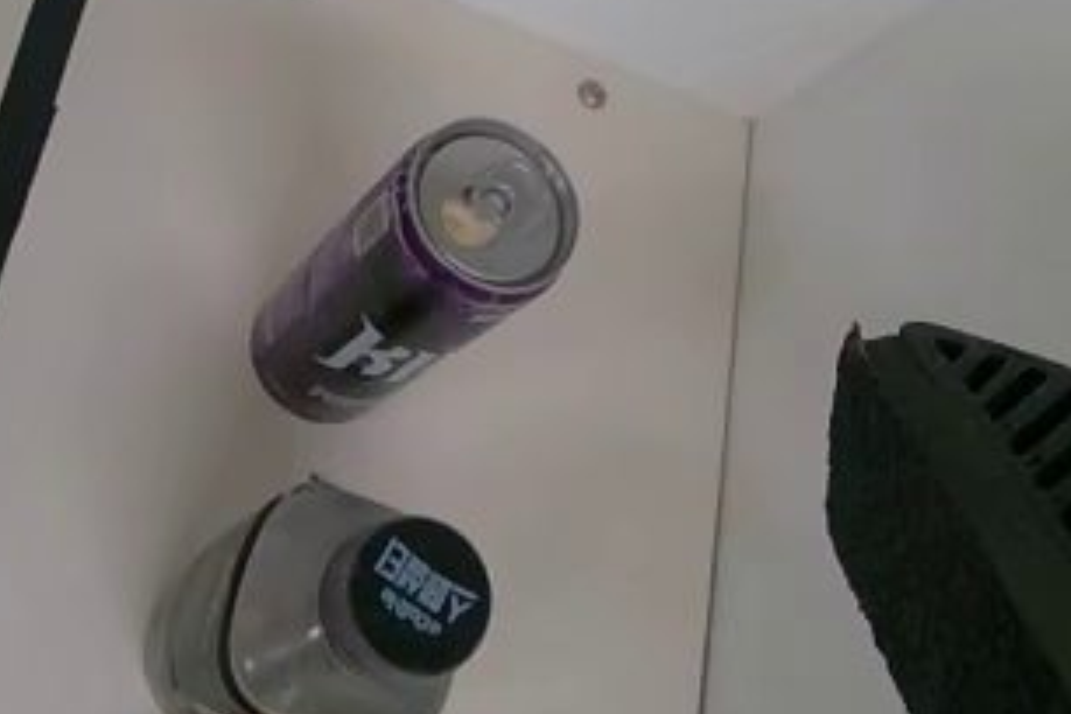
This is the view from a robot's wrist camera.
What width must the gripper clear to close on the can? Reply in plain English. -> Around 5.4 cm, I'd say.
Depth of the can from the viewer? Reply in plain English. -> Maybe 39.2 cm.
